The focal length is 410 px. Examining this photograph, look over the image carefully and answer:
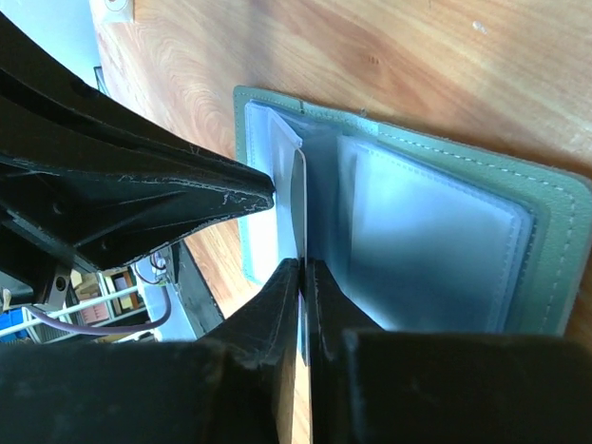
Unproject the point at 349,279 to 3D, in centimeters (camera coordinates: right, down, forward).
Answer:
(1.9, 2.1, 14.8)

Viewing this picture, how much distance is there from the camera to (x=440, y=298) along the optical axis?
0.363 ft

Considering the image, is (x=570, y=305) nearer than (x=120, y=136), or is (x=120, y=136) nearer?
(x=570, y=305)

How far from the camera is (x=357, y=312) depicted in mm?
91

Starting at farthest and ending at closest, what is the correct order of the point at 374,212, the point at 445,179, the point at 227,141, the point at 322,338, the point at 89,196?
1. the point at 227,141
2. the point at 89,196
3. the point at 374,212
4. the point at 445,179
5. the point at 322,338

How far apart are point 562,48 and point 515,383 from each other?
0.068m

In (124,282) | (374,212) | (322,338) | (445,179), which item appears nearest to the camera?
(322,338)

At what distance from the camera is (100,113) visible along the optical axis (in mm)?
141

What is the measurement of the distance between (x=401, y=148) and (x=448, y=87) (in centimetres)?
2.1

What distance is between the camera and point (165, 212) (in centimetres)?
17.0

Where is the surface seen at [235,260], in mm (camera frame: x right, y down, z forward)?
(-42, 27, 284)

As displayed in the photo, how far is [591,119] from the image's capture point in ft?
0.235

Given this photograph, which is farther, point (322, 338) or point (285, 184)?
point (285, 184)

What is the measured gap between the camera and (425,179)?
106 millimetres

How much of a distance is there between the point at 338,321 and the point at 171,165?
93 millimetres

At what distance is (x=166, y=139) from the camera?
0.502ft

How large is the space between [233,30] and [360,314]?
15.3 cm

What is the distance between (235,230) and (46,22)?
0.528 m

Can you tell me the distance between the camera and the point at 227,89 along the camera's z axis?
0.700ft

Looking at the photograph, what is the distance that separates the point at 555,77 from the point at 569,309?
0.151 ft

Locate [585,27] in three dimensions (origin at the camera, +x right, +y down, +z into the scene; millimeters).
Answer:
(50, -34, 69)

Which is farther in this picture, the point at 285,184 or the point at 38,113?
the point at 285,184

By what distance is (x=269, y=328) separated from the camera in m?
0.082
